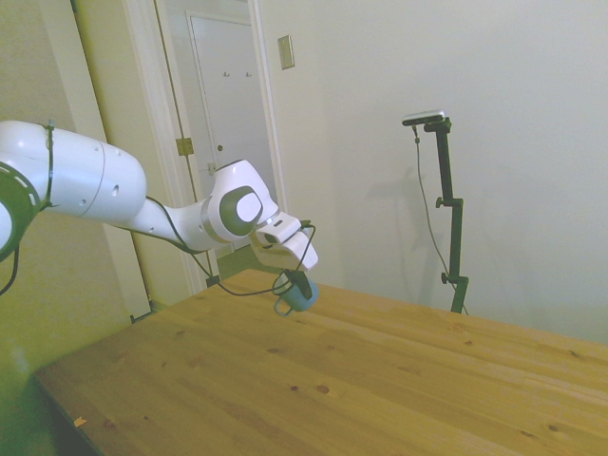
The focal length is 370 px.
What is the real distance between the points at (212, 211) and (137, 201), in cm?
16.0
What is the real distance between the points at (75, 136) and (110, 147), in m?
0.045
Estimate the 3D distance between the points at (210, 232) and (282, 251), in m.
0.169
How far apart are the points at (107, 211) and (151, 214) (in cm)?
15.3
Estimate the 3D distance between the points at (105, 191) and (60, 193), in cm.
5.2
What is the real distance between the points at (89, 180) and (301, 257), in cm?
39.6
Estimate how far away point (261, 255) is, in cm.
88.3
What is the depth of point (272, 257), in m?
0.848
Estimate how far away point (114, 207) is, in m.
0.507
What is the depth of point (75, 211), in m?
0.481
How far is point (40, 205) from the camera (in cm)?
41.1
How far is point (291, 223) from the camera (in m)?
0.747
